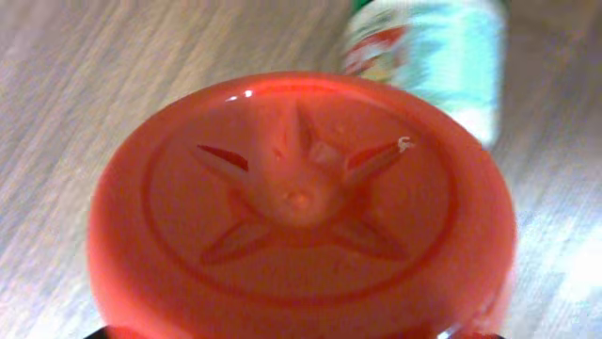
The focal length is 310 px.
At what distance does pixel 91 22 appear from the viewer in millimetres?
204

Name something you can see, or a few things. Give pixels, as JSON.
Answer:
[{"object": "red cap", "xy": [301, 207]}]

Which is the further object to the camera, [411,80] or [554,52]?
[554,52]

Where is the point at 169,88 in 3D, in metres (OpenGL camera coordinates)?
(-0.082, 0.051, -0.195)

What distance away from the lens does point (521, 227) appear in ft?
0.543

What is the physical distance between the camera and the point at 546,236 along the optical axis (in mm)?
164

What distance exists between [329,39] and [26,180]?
0.215 meters

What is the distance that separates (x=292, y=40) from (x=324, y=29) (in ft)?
0.070

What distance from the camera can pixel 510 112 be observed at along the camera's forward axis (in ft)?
0.566

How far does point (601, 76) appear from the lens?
171 millimetres

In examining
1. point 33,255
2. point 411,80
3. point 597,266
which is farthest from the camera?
point 33,255

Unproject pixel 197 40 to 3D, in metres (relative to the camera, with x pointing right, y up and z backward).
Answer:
(-0.067, 0.085, -0.200)

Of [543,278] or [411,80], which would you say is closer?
[411,80]

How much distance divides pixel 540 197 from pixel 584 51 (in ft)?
0.289

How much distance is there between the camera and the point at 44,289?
184 millimetres

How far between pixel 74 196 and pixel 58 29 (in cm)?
11.5

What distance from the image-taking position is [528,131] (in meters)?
0.171

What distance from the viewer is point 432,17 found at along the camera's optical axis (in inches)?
4.65
